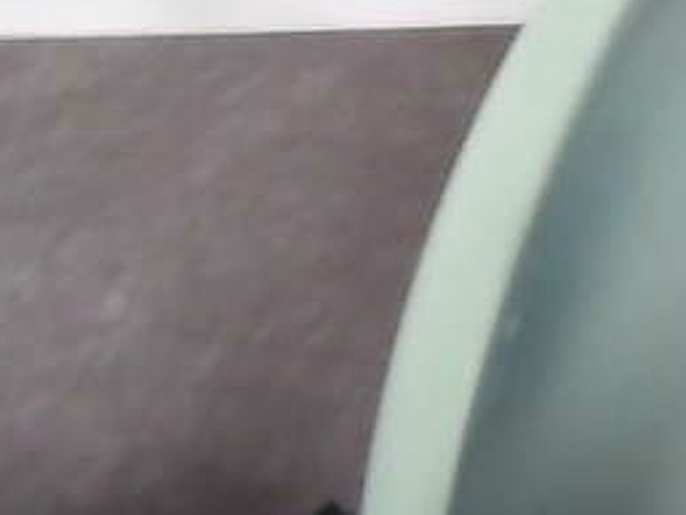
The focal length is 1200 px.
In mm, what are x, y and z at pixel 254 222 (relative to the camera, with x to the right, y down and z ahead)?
(-47, -19, 651)

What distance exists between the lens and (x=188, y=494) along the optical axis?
561mm

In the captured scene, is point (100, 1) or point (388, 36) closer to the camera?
point (388, 36)

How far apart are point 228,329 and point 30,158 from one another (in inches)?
9.05

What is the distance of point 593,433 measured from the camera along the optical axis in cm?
14.2

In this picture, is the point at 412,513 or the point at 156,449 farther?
the point at 156,449

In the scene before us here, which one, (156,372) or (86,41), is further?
(86,41)

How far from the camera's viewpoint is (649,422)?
149 mm

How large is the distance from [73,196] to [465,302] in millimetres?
659

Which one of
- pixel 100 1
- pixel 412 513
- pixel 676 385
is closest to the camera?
pixel 412 513

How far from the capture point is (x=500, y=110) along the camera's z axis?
0.10 metres

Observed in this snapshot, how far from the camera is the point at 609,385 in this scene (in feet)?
0.47

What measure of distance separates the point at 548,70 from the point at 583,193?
0.03m

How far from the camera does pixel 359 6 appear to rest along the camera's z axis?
0.71 m

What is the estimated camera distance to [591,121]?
0.13m

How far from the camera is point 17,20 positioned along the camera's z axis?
0.84 meters

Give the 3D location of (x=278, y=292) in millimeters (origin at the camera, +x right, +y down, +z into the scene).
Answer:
(-32, 18, 613)

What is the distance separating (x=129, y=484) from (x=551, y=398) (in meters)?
0.47

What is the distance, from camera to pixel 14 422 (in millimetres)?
634

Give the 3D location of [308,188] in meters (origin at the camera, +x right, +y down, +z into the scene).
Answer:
(-0.019, -0.037, 0.650)

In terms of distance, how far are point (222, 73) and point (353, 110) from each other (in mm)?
110

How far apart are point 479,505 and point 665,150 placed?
0.148ft

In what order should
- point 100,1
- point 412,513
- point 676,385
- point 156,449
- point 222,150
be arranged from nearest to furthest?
point 412,513 < point 676,385 < point 156,449 < point 222,150 < point 100,1
